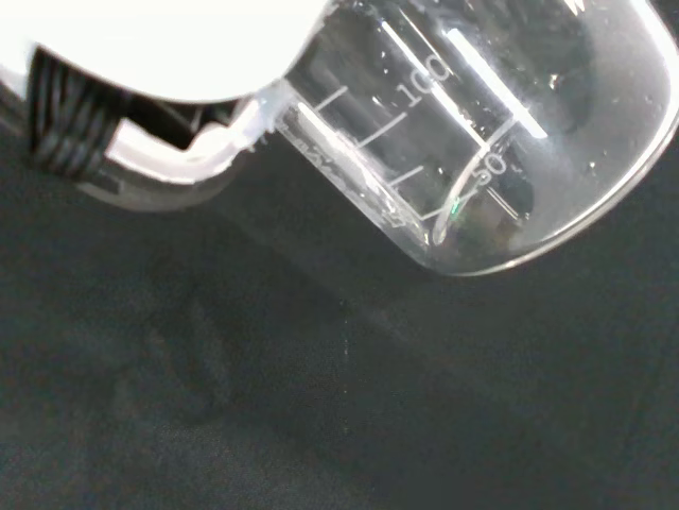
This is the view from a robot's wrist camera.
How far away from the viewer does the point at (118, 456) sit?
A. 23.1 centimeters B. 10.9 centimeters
A
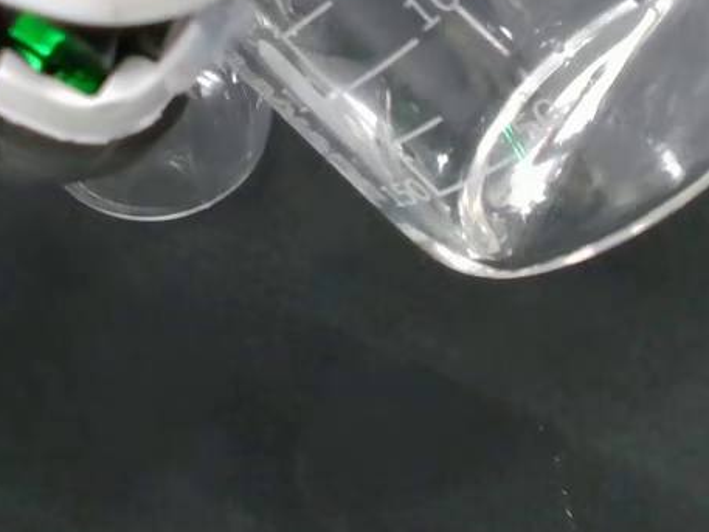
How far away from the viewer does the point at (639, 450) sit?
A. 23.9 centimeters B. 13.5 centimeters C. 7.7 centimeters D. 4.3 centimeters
A
